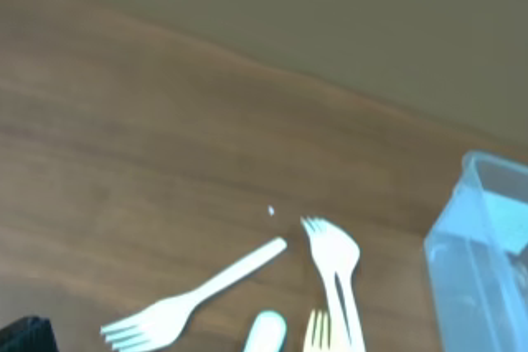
1. Which way is the white fork at (x=334, y=248), left or right of the gripper jaws?
right
2. Tell me the along-axis distance from the gripper's tips to the white fork at (x=334, y=248). Round it. Don't use digits.
twenty-eight centimetres
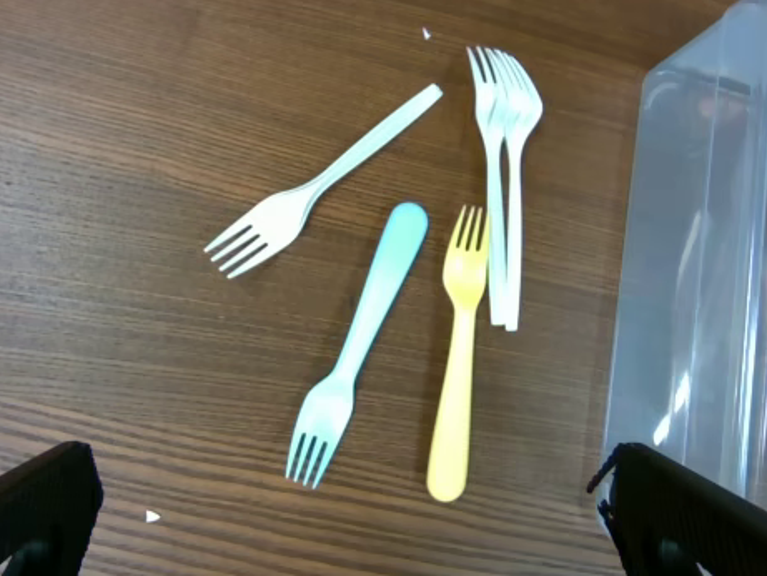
3. Which way is the white fork at (x=265, y=228), left or right of the gripper jaws?
left
4. Tell me the along-axis distance from the gripper's tips to the yellow fork at (x=468, y=250). Round it. Don't use digits.
twenty-one centimetres
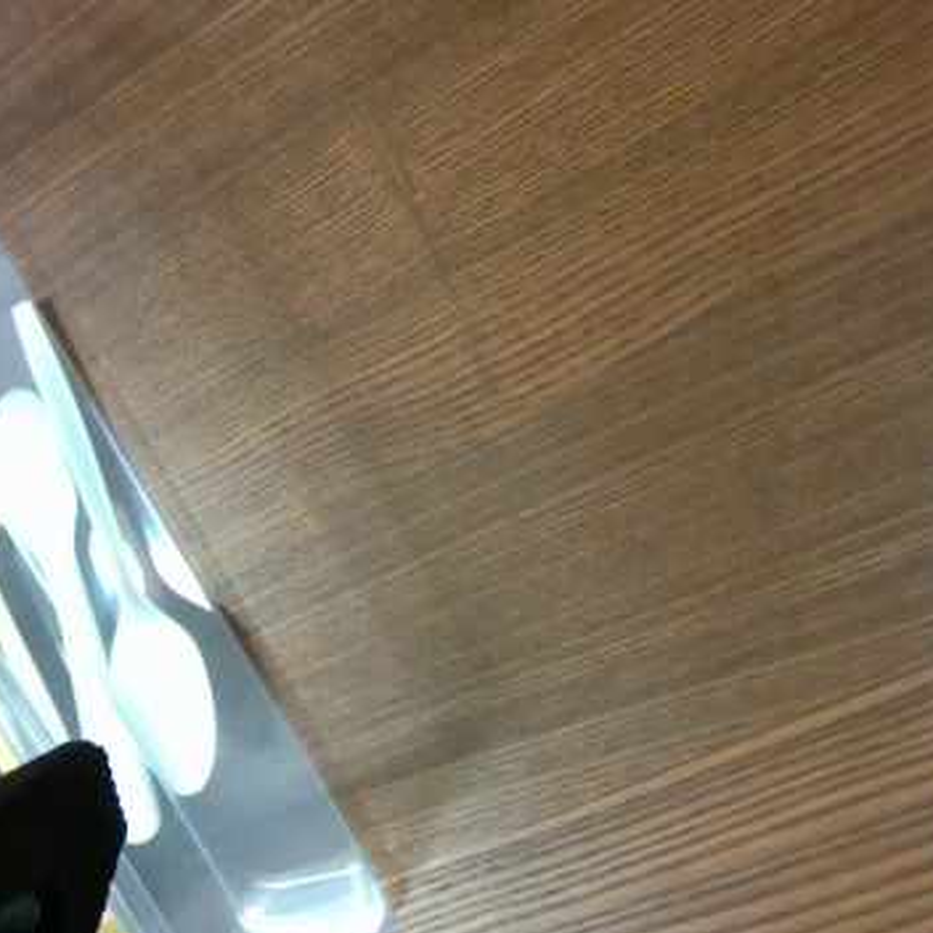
5. Which way is the white spoon at (x=30, y=489), left or right of the gripper jaws?
left
6. Tell me the along-axis distance from the gripper's tips to the white spoon at (x=30, y=489). Round it. Don't use digits.
nineteen centimetres
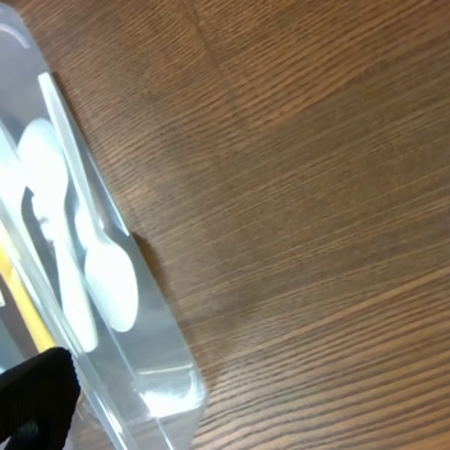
7. Which way is the white spoon at (x=40, y=155), left or right of the gripper jaws?
left
8. Tell me the along-axis distance from the gripper's tips to the white spoon at (x=40, y=155). Round it. Don't use digits.
nineteen centimetres
